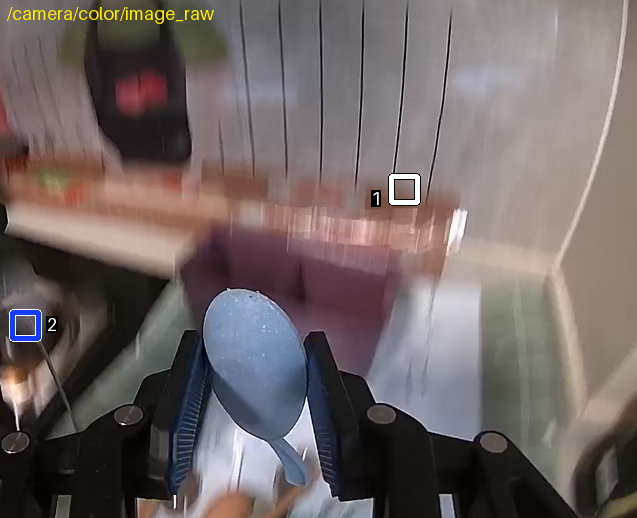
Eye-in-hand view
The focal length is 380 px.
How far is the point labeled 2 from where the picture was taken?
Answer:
Estimated at 338 millimeters.
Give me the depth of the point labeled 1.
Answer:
Maybe 407 millimeters.
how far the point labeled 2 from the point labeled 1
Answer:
Approximately 454 millimeters.
